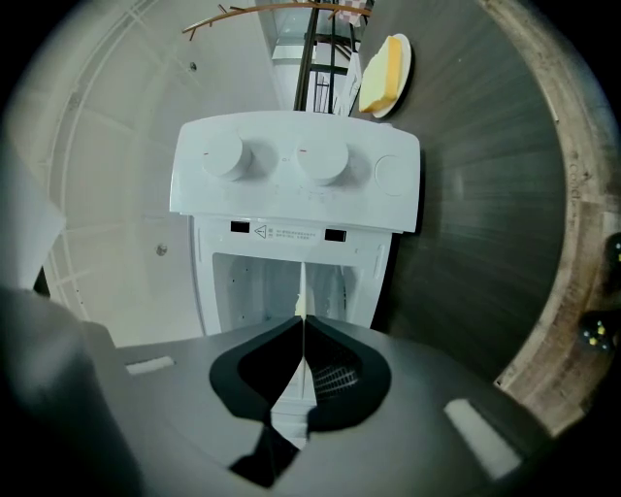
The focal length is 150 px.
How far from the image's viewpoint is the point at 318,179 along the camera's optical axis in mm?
96

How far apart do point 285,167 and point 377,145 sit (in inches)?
3.18

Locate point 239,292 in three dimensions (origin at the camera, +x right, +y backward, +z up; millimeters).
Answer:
(-143, -288, -98)

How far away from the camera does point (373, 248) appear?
6.11 inches

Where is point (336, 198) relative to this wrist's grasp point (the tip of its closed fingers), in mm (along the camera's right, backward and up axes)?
(30, -7, 91)

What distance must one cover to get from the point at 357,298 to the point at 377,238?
0.076 metres

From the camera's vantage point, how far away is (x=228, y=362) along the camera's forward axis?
0.159ft

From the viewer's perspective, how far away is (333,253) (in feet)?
0.509

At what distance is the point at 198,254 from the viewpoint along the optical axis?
0.510 feet

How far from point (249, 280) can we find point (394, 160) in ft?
1.178

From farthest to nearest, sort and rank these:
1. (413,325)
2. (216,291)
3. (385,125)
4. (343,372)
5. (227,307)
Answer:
1. (227,307)
2. (216,291)
3. (413,325)
4. (385,125)
5. (343,372)

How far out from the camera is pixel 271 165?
106 mm

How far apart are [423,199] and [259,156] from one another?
0.163 m

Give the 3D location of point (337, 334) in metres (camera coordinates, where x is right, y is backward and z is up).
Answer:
(0.018, -0.077, -0.051)

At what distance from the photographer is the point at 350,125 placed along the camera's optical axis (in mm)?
100

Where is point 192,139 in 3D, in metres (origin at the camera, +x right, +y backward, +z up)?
(-0.108, -0.100, 0.102)

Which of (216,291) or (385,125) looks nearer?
(385,125)

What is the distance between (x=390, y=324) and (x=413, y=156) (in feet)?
0.631

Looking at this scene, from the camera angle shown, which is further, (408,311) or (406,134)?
(408,311)

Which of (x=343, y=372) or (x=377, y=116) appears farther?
(x=377, y=116)

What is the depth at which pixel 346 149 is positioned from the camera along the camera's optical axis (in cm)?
9.0

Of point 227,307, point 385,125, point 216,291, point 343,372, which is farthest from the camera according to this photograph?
point 227,307

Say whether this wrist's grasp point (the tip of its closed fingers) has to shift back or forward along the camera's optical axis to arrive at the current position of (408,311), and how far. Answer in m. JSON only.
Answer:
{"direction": "forward", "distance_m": 0.029}

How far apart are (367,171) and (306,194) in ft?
0.179

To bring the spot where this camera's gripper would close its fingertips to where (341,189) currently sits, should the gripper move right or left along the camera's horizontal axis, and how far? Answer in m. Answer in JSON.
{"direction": "right", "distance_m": 0.034}

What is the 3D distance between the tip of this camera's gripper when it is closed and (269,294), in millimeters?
364

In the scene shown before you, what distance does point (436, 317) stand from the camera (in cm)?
9.7
